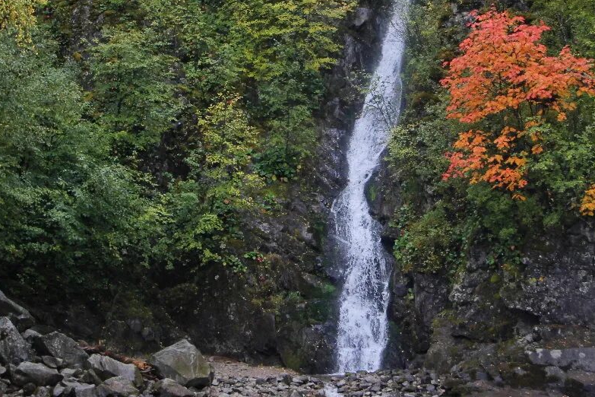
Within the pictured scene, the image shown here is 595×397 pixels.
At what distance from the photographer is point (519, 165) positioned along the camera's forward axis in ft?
65.2

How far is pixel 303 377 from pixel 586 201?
9172 mm

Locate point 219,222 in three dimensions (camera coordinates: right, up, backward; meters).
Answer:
(-2.46, -0.75, -25.27)

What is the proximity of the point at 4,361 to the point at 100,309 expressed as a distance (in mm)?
6487

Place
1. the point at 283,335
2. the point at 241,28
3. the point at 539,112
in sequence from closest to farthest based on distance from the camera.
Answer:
the point at 539,112
the point at 283,335
the point at 241,28

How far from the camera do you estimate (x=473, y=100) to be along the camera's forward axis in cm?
2003

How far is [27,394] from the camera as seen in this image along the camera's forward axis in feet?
53.5

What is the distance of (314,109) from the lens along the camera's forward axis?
99.0 feet

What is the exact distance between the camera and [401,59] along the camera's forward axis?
31384mm

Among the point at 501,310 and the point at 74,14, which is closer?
the point at 501,310

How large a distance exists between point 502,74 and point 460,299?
21.3 feet

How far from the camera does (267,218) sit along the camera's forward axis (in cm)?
2657

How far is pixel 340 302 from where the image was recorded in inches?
995

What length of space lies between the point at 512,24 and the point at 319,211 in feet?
33.0

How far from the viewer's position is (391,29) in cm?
3287

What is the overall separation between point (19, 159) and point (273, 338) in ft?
29.9

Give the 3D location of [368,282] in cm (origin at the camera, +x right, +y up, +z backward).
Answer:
(237, -276, -2551)

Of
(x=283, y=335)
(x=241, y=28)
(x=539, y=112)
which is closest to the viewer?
(x=539, y=112)

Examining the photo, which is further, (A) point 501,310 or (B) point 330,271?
(B) point 330,271

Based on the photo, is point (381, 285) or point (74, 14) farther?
point (74, 14)

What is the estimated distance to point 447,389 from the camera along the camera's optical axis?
61.2ft

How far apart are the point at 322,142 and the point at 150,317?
9.46 m

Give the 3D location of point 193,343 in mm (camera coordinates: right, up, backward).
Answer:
(-3165, -4449, -24437)
